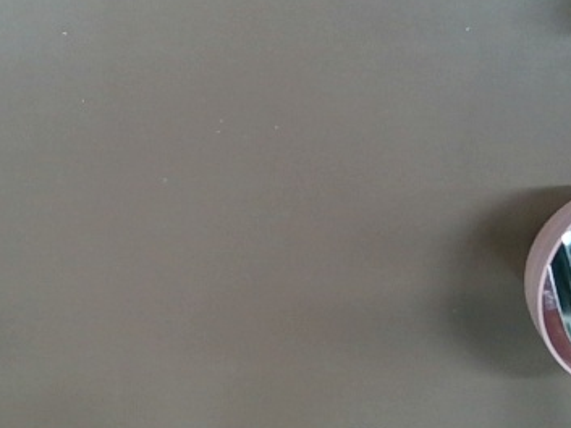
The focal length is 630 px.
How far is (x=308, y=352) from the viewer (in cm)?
65.5

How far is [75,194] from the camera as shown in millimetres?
594

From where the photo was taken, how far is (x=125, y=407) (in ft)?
2.127

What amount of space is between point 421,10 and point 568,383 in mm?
416

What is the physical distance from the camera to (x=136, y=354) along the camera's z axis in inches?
25.08

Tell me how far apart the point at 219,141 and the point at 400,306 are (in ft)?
0.816

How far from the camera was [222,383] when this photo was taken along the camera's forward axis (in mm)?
653

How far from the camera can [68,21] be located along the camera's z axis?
0.559 m

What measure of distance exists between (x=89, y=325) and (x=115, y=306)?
0.035 meters

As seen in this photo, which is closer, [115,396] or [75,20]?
[75,20]

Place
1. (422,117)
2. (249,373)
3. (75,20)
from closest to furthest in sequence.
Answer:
(75,20) → (422,117) → (249,373)

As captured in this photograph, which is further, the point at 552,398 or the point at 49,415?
the point at 552,398

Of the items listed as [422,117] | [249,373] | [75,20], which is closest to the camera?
[75,20]

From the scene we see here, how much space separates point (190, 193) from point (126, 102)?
0.346ft

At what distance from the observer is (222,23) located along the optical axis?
574 millimetres

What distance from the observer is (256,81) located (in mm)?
589

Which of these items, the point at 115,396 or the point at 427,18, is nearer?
the point at 427,18

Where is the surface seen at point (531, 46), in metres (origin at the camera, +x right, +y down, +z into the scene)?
(0.225, -0.156, 0.608)

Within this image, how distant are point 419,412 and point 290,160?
0.305m

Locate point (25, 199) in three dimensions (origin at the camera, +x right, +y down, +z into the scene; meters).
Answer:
(-0.256, -0.014, 0.590)

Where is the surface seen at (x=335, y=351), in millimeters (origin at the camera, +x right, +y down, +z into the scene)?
(50, 142, 657)

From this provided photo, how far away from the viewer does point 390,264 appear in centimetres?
64.2

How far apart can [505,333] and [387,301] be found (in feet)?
0.423
